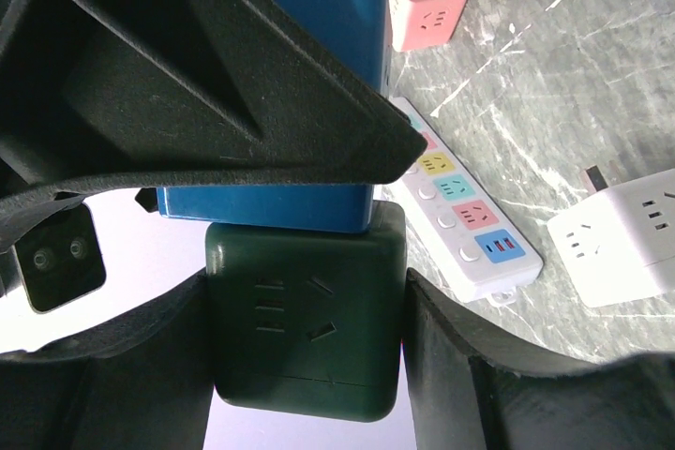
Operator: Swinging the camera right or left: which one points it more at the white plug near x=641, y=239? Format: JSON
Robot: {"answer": "right"}
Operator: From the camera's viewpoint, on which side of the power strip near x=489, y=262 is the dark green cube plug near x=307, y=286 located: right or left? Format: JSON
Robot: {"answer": "left"}
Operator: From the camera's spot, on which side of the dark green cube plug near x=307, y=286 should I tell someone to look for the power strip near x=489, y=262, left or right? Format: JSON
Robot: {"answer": "right"}
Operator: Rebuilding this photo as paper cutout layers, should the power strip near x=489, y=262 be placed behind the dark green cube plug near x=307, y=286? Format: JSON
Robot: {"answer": "yes"}
